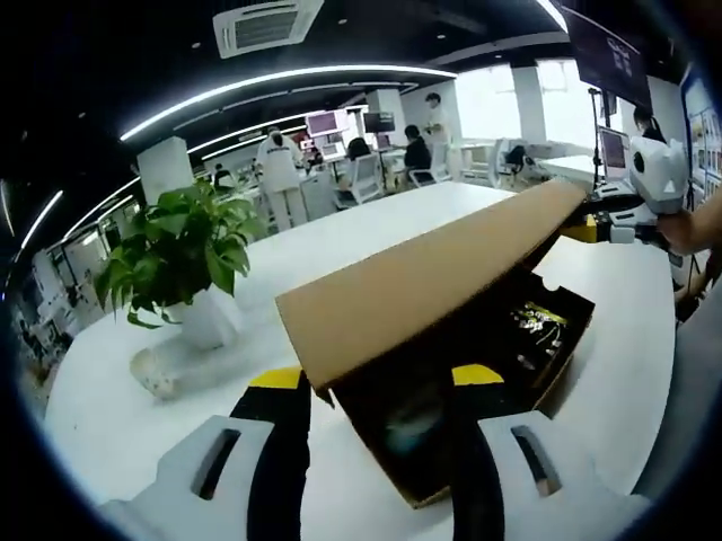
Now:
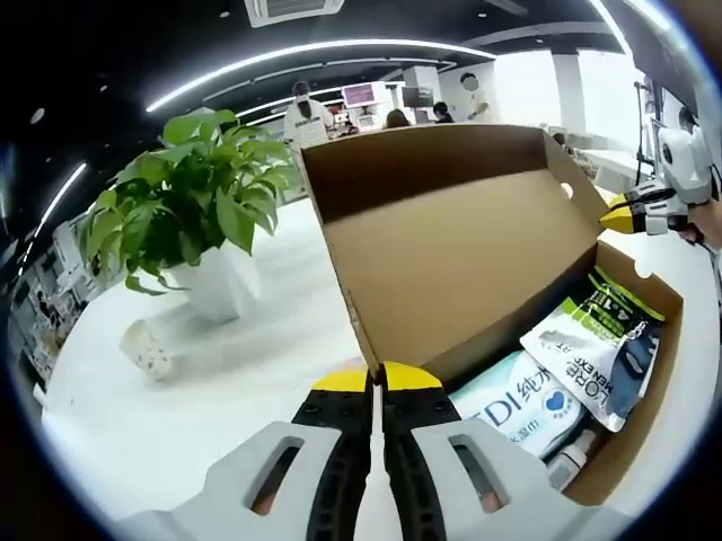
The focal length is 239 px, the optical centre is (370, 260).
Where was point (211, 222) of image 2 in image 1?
[199, 270]
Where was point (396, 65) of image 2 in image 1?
[359, 90]
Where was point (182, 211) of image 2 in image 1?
[175, 261]
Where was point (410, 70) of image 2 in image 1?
[372, 93]
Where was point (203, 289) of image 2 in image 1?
[193, 322]
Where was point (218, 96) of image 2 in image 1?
[188, 125]
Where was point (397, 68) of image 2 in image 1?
[360, 92]
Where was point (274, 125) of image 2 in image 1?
[243, 152]
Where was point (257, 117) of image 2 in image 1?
[226, 145]
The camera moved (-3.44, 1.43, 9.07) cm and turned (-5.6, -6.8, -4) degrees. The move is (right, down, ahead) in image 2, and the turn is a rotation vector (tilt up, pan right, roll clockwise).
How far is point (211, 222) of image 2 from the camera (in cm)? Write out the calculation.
Match in image 1: (199, 270)
Lens distortion: too large to triangulate
Depth by eye ≈ 24.7 cm
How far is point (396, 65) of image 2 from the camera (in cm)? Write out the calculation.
Match in image 1: (359, 90)
Lens distortion: too large to triangulate
Depth by eye ≈ 479.2 cm
